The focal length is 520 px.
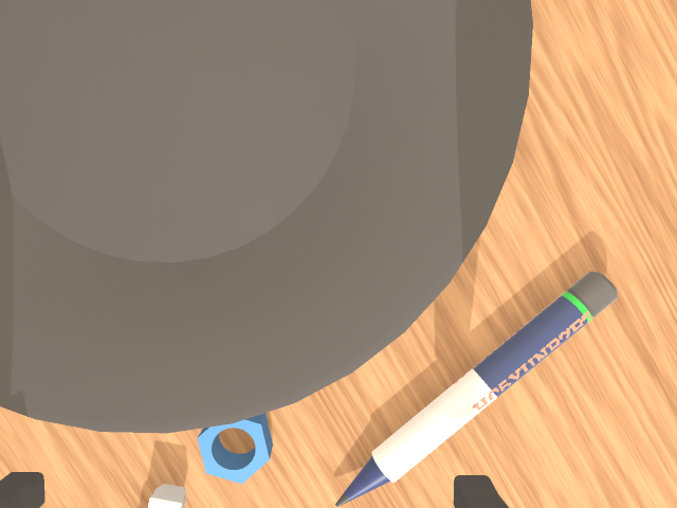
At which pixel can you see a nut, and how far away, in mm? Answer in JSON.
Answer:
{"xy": [232, 460], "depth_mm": 132}

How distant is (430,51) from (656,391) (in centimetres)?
10.6

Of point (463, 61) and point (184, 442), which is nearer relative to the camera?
point (463, 61)

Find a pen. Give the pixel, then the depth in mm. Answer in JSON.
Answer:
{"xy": [483, 383], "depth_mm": 127}

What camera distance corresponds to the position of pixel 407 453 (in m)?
0.127

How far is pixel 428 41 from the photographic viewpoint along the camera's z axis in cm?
11.6

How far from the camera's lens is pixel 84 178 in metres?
0.125

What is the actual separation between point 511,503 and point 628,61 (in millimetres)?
118

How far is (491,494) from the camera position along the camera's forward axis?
0.107 meters

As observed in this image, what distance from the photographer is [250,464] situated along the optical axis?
0.127 metres

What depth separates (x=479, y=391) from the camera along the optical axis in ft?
0.415

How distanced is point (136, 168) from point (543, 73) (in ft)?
0.338

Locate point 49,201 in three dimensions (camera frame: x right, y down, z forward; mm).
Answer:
(-70, -13, 125)

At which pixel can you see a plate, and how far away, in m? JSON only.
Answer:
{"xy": [237, 194], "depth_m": 0.126}

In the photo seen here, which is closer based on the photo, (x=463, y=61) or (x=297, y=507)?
(x=463, y=61)

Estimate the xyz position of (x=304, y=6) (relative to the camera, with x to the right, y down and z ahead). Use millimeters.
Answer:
(-8, -59, 122)

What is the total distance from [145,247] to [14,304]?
3.1cm

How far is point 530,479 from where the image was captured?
138 millimetres

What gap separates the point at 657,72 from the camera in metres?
0.129
